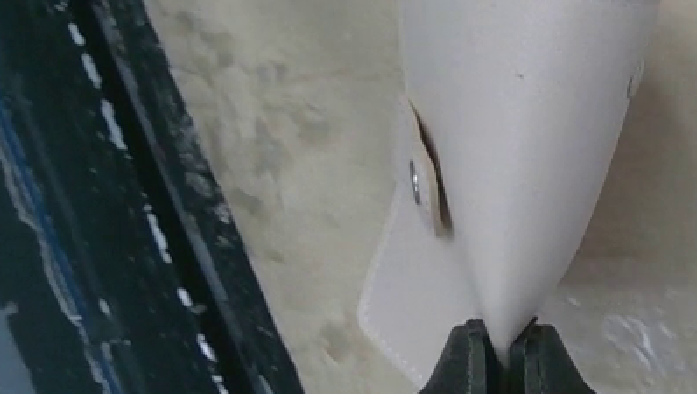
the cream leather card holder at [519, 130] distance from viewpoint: 119 millimeters.
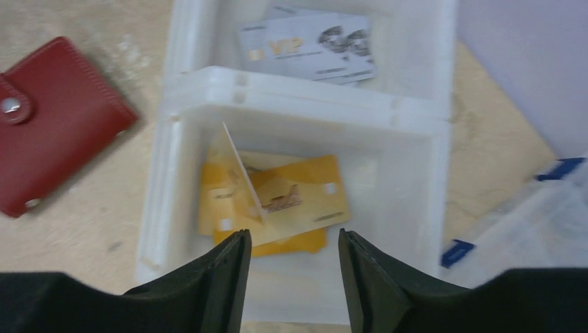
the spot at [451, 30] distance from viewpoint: 184 millimeters.
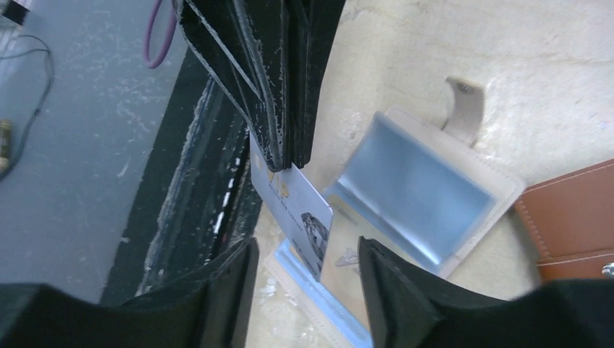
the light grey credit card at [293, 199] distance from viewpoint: 155 millimeters.
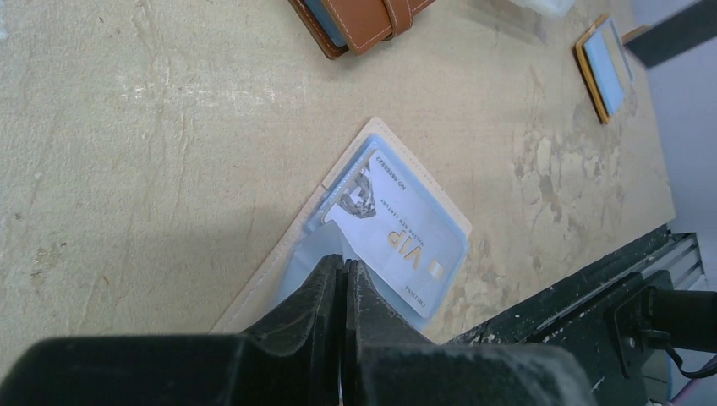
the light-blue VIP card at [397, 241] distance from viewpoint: 205 millimeters.
